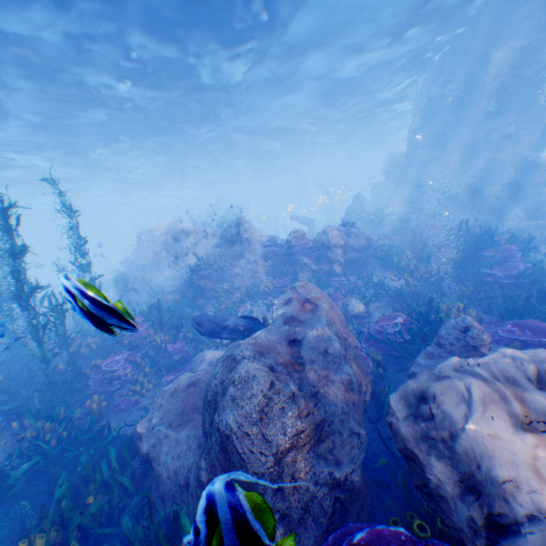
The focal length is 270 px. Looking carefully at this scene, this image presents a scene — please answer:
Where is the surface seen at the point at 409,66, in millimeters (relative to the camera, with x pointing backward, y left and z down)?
(-18922, -9431, -14280)

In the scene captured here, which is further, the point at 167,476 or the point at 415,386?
the point at 167,476

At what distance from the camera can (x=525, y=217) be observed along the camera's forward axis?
628 inches

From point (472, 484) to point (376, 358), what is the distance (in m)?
4.79

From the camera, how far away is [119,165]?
28.7 metres

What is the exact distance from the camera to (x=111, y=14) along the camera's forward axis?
10336mm

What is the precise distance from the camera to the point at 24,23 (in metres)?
10.0

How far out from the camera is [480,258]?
10.8m

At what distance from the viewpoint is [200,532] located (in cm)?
108

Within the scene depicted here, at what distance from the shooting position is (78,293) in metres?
1.93

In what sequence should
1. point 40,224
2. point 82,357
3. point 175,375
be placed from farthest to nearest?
point 40,224 > point 82,357 > point 175,375

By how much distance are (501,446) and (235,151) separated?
33.7 metres

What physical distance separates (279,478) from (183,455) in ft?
7.94

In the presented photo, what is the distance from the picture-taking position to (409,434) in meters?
2.87

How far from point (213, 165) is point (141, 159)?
10.6 m

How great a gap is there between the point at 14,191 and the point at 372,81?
1531 inches

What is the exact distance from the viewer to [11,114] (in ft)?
51.6

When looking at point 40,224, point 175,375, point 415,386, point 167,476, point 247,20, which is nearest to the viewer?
point 415,386

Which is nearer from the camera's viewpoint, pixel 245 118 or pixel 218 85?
pixel 218 85

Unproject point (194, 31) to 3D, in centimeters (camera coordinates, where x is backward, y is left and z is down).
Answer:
(-1199, 343, -1059)

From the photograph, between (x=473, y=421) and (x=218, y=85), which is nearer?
(x=473, y=421)

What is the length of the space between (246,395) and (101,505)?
3.34 m

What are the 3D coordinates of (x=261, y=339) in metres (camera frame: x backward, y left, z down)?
(-5.50, 0.23, 1.35)
